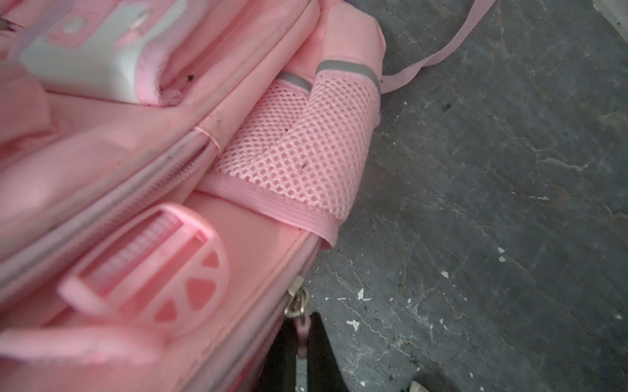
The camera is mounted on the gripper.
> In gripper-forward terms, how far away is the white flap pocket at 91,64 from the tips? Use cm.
4.4cm
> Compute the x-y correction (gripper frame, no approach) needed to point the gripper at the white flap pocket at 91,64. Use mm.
left by 85mm / up by 92mm
